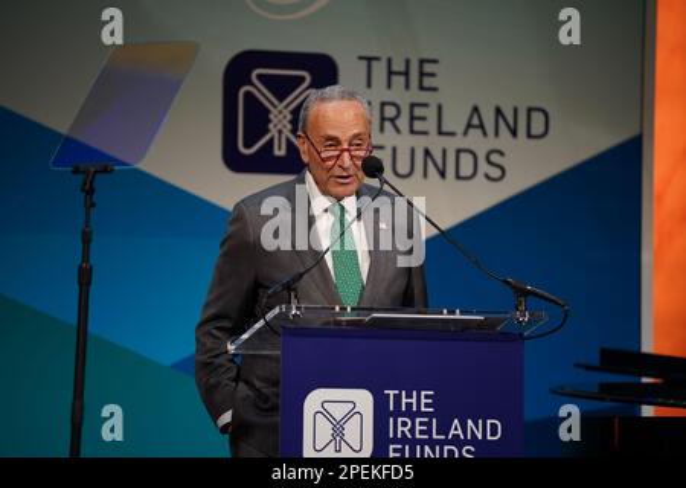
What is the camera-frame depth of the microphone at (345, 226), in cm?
605.1
